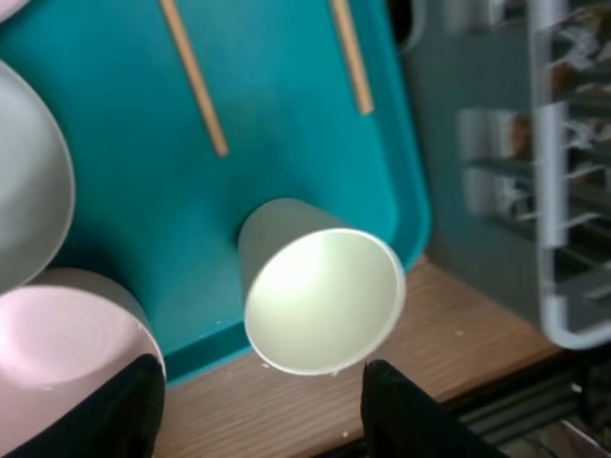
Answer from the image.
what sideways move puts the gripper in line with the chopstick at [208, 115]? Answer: 3.1 cm left to line up with the chopstick at [208, 115].
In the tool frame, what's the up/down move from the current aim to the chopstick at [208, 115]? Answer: Target offset 2.8 cm up.
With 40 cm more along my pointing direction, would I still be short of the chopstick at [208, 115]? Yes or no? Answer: No.
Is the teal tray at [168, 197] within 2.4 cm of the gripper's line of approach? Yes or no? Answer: No.
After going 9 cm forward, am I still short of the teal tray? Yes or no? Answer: Yes.
